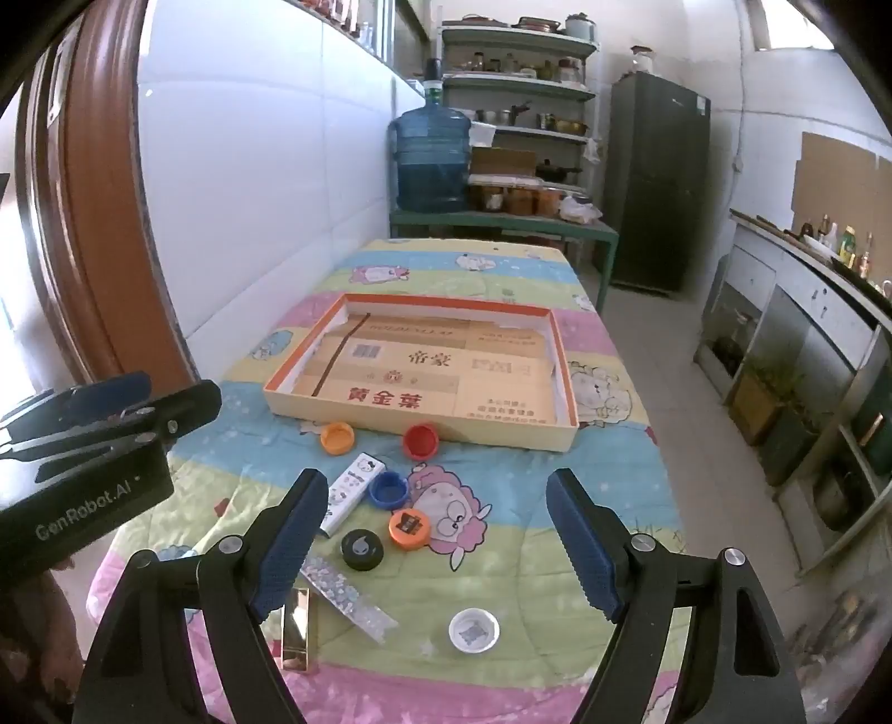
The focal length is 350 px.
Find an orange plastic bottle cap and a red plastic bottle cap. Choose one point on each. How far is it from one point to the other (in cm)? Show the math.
Orange plastic bottle cap: pixel (335, 438), depth ≈ 30.0 cm
Red plastic bottle cap: pixel (419, 441), depth ≈ 29.2 cm
Difference in the image plane ≈ 7.7 cm
Depth difference = 30.0 − 29.2 = 0.8 cm
Distance = √(difference in the image plane² + depth difference²) = √(7.7² + 0.8²) = 7.7 cm
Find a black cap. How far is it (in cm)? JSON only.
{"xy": [360, 546], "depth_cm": 21.3}
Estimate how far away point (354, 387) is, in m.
0.359
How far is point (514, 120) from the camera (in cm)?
167.3
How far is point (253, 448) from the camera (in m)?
0.290
